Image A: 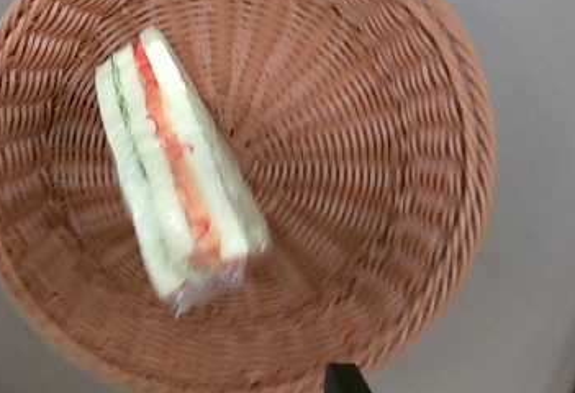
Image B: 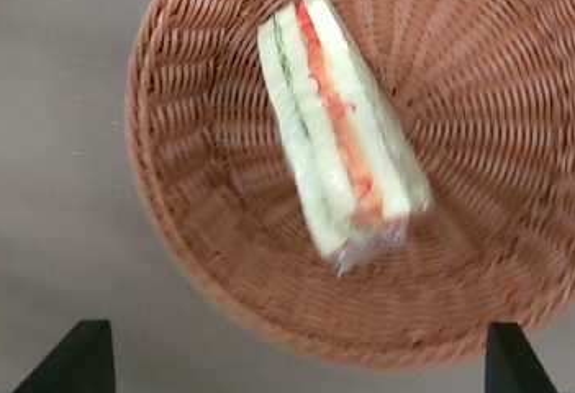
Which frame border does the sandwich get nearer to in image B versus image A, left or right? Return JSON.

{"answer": "right"}

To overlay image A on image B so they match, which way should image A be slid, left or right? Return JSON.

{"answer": "right"}

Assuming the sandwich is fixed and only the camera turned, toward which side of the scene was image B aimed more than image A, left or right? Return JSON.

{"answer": "left"}

